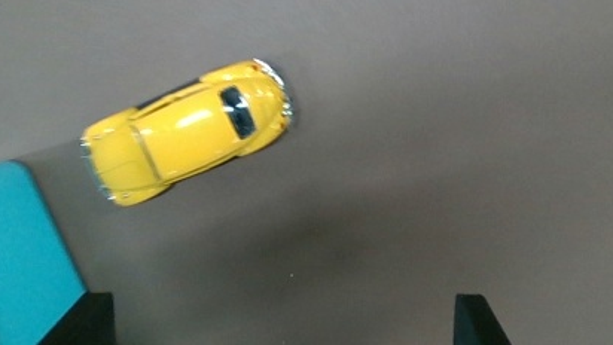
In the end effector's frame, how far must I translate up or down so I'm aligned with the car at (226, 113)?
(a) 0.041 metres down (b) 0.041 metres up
b
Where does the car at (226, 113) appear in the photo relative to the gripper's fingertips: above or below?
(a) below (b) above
b
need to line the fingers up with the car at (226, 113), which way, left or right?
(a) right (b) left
b
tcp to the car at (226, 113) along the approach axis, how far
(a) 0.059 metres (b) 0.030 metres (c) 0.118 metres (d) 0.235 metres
c
